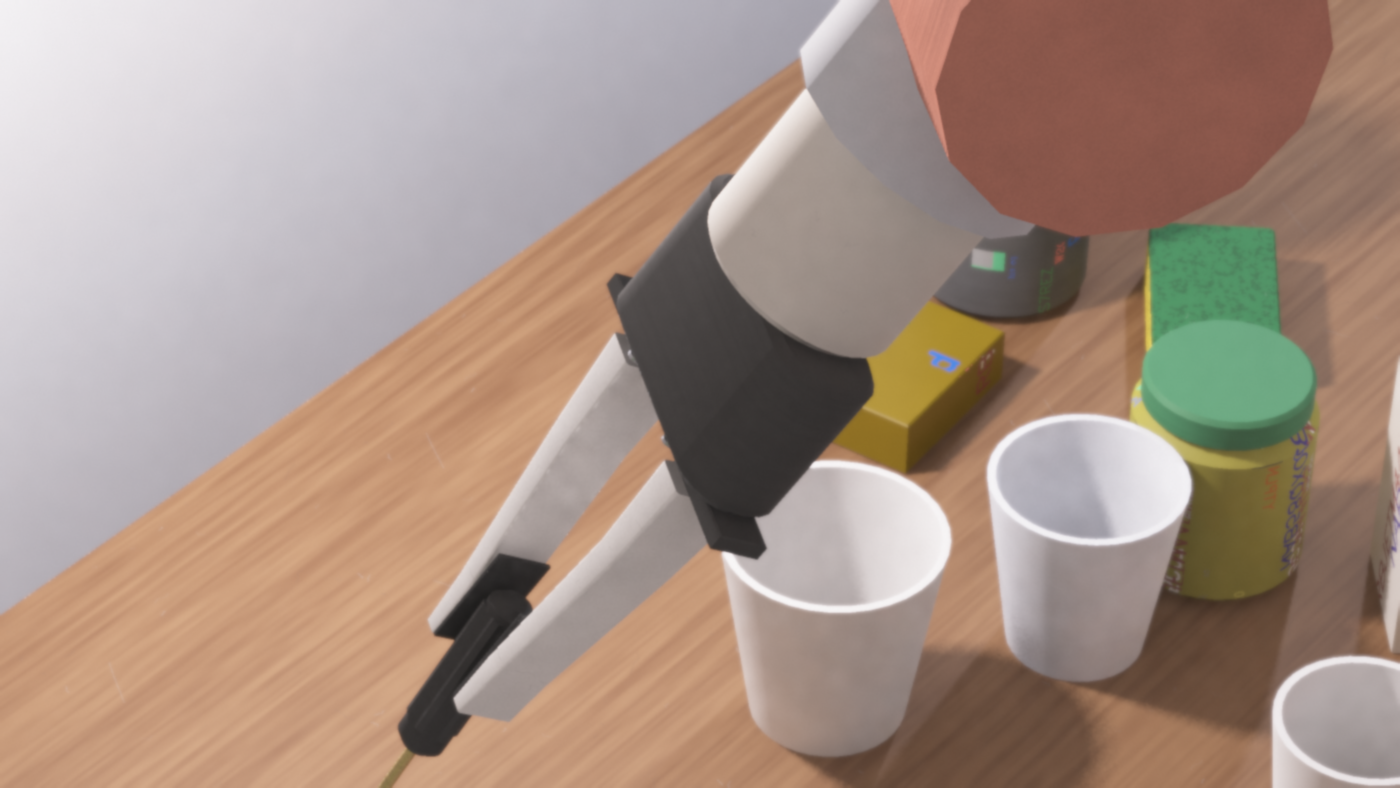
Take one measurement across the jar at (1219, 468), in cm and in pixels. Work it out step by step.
Physical size ≈ 11.4 cm
Opposite edges: (1205, 599), (1235, 321)
Apparent size = √((1235 - 1205)² + (599 - 321)²) = 280 px
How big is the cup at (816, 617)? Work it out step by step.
Physical size ≈ 11.4 cm
Opposite edges: (782, 745), (859, 464)
Apparent size = √((859 - 782)² + (745 - 464)²) = 291 px
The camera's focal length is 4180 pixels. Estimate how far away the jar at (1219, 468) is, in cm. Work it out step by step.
Distance = focal length × physical size / apparent size = 4180 × 11.4 / 280 = 170.2 cm
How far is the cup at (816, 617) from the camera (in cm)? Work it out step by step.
Distance = focal length × physical size / apparent size = 4180 × 11.4 / 291 = 163.8 cm
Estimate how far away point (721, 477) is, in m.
1.175
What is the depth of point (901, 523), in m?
1.643
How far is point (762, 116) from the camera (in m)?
1.983
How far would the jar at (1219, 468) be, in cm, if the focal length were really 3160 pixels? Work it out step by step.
Distance = focal length × physical size / apparent size = 3160 × 11.4 / 280 = 128.7 cm
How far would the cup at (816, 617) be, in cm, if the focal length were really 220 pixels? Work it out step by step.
Distance = focal length × physical size / apparent size = 220 × 11.4 / 291 = 8.6 cm
